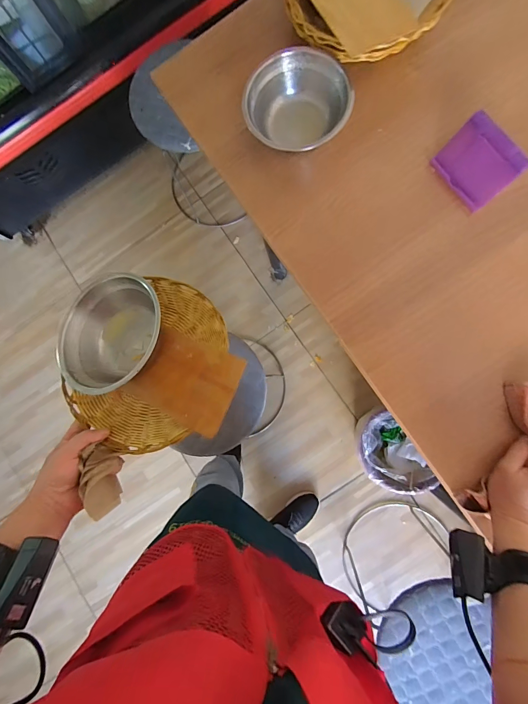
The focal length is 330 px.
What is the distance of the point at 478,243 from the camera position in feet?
1.550

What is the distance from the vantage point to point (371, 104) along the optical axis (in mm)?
501

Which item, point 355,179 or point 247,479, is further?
point 247,479

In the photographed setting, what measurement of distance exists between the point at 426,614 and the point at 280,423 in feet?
2.101

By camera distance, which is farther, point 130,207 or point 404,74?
point 130,207

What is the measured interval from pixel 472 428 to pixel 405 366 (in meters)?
0.118

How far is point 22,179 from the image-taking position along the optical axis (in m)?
1.148

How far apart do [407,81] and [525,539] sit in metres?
0.633

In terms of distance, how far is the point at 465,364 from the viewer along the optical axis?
46.7 cm

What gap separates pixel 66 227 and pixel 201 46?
1045 millimetres

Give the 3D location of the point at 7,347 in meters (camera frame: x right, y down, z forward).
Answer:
(-1.030, -0.018, 1.337)

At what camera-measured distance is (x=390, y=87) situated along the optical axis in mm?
495

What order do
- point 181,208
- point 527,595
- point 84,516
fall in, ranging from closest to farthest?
point 527,595 < point 84,516 < point 181,208

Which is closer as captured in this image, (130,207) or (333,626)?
(333,626)

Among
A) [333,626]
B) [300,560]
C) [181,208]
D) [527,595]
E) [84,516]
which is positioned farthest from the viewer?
[181,208]

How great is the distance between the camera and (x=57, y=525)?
377 mm

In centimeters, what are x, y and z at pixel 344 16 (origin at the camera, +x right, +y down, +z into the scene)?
(10.7, -44.6, 44.4)

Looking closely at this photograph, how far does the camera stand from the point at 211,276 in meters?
1.267

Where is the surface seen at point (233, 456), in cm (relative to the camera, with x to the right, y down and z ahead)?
(-9.8, 33.2, 106.0)

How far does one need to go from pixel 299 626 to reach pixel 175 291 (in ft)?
1.334

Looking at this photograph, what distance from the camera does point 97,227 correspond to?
4.331ft

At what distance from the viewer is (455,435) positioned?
45.4 cm

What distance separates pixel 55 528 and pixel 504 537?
0.523 meters
